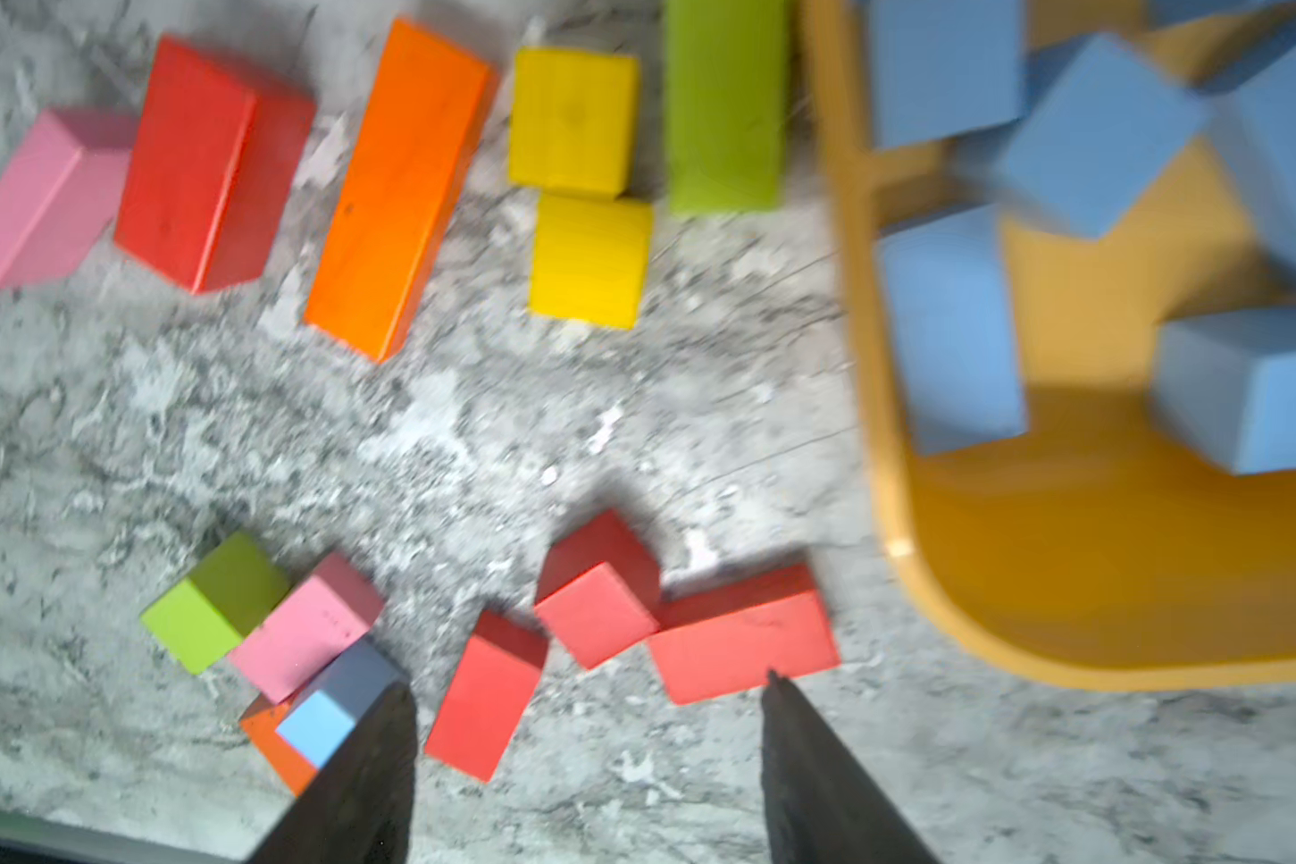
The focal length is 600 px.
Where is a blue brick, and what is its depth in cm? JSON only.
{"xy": [1068, 166], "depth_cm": 13.3}
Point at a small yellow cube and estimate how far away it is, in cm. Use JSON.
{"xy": [573, 99], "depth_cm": 14.9}
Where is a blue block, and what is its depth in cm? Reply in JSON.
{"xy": [1283, 386], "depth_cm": 14.1}
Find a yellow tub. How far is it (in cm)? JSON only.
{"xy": [1109, 565], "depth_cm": 15.5}
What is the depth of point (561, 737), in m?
0.24
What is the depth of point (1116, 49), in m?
0.12
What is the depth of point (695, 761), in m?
0.24
